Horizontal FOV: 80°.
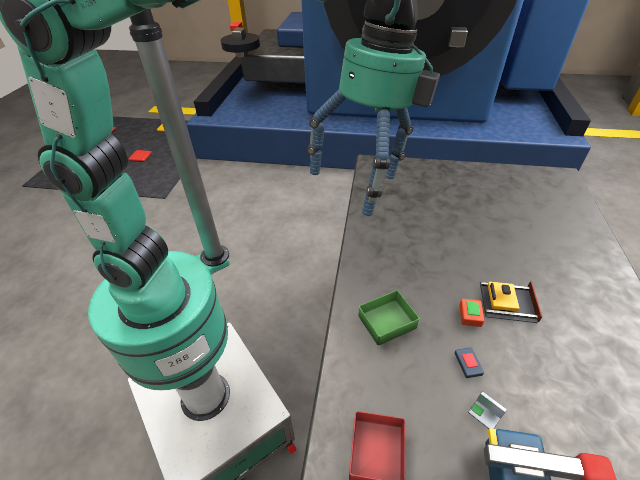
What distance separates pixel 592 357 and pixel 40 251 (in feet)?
10.345

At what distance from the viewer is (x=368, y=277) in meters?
1.298

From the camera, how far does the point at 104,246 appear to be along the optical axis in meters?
0.869

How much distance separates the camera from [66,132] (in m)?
0.664

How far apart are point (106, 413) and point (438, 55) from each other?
9.627 ft

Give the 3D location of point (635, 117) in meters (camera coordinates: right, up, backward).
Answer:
(3.178, 1.234, -3.862)

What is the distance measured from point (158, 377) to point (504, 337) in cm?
100.9

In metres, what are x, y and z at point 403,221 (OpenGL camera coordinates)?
(0.327, 0.072, -1.501)

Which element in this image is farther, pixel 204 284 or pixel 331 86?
pixel 331 86

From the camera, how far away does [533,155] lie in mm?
2943

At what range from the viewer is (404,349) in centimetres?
109.9

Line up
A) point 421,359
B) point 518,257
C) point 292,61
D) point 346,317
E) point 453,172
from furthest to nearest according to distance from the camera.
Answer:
point 292,61 → point 453,172 → point 518,257 → point 346,317 → point 421,359

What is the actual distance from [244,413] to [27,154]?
358.3cm

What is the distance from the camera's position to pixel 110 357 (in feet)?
6.764

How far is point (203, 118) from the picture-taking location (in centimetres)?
331.2

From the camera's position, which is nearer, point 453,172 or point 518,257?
point 518,257

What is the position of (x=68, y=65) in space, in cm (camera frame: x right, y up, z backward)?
(-38.9, 27.0, -59.4)

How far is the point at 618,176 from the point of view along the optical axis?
3.140 meters

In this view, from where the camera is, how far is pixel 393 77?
44.5 centimetres

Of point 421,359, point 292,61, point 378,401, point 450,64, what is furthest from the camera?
point 292,61

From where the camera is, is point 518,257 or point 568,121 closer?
point 518,257

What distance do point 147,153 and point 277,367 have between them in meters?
2.494

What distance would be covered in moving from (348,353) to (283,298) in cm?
126.3
